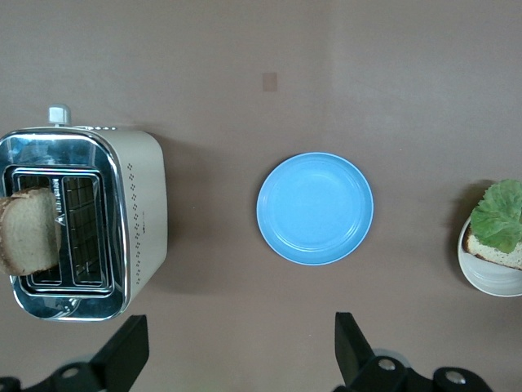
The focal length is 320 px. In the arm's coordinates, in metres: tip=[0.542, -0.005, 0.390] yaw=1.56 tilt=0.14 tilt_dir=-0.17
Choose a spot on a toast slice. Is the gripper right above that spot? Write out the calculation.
Toast slice: at (29, 230)
Going straight down, the gripper lands at: (262, 185)
Offset right in the picture ~ -0.270 m
Offset up in the picture ~ -0.017 m
Picture right, in the arm's axes = (cos(yaw), sin(yaw)) = (cos(1.56), sin(1.56)) = (0.011, 1.000)
Picture up, in the arm's axes = (-sin(yaw), cos(yaw)) = (-1.000, 0.011)
Move = offset right * picture right + offset up * picture up = -0.270 * (0.011, 1.000) + (-0.017) * (-1.000, 0.011) = (0.014, -0.270) m
New position = tip + move = (0.542, -0.005) + (0.014, -0.270) = (0.556, -0.275) m
Distance to move = sqrt(0.014**2 + (-0.270)**2) = 0.270 m
Lined up (within 0.02 m)? 0.270 >= 0.02, so no
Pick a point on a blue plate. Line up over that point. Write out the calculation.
Blue plate: at (316, 199)
Going straight down, the gripper lands at: (262, 185)
Offset right in the picture ~ 0.092 m
Offset up in the picture ~ -0.030 m
Picture right, in the arm's axes = (cos(yaw), sin(yaw)) = (cos(1.56), sin(1.56)) = (0.011, 1.000)
Picture up, in the arm's axes = (-sin(yaw), cos(yaw)) = (-1.000, 0.011)
Move = offset right * picture right + offset up * picture up = 0.092 * (0.011, 1.000) + (-0.030) * (-1.000, 0.011) = (0.031, 0.092) m
New position = tip + move = (0.542, -0.005) + (0.031, 0.092) = (0.573, 0.087) m
Distance to move = sqrt(0.031**2 + 0.092**2) = 0.097 m
Lined up before moving (within 0.02 m)? 0.097 >= 0.02, so no
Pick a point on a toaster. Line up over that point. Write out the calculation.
Toaster: at (103, 171)
Going straight down, the gripper lands at: (262, 185)
Offset right in the picture ~ -0.181 m
Offset up in the picture ~ 0.049 m
Picture right, in the arm's axes = (cos(yaw), sin(yaw)) = (cos(1.56), sin(1.56)) = (0.011, 1.000)
Picture up, in the arm's axes = (-sin(yaw), cos(yaw)) = (-1.000, 0.011)
Move = offset right * picture right + offset up * picture up = -0.181 * (0.011, 1.000) + 0.049 * (-1.000, 0.011) = (-0.051, -0.180) m
New position = tip + move = (0.542, -0.005) + (-0.051, -0.180) = (0.491, -0.185) m
Distance to move = sqrt((-0.051)**2 + (-0.180)**2) = 0.187 m
Lined up before moving (within 0.02 m)? 0.187 >= 0.02, so no
